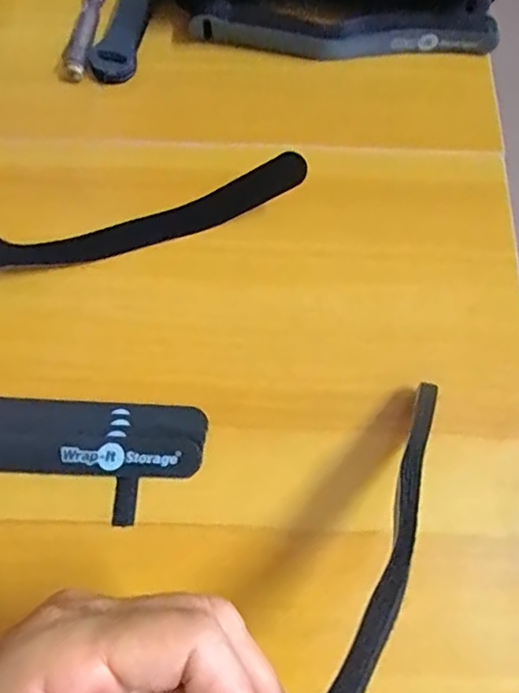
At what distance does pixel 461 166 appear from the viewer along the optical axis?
387 millimetres

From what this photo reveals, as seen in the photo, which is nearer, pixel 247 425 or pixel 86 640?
pixel 86 640

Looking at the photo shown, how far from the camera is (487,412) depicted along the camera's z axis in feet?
1.04

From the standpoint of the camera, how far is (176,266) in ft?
1.12

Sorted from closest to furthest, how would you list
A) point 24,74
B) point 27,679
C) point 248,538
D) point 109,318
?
1. point 27,679
2. point 248,538
3. point 109,318
4. point 24,74

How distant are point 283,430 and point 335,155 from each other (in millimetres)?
178

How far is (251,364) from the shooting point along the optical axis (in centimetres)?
32.5

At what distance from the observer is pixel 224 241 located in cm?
34.7

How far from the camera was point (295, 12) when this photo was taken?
1.271 feet

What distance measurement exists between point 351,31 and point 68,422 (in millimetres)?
300

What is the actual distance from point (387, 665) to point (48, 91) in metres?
0.38

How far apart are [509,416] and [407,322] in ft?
0.24

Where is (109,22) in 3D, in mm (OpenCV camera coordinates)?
(-103, -222, 408)

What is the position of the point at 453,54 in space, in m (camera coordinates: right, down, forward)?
(0.128, -0.193, 0.392)

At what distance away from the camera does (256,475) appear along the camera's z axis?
0.989 ft

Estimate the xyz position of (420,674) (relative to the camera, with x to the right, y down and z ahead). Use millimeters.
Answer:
(73, 148, 274)

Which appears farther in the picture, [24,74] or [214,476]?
[24,74]

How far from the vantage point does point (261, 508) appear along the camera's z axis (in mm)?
296

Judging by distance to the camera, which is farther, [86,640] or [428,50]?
[428,50]

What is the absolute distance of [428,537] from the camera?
296 mm

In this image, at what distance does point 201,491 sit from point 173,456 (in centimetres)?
2.2

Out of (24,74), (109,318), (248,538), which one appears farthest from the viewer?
(24,74)

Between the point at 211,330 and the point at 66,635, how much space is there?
0.616 feet
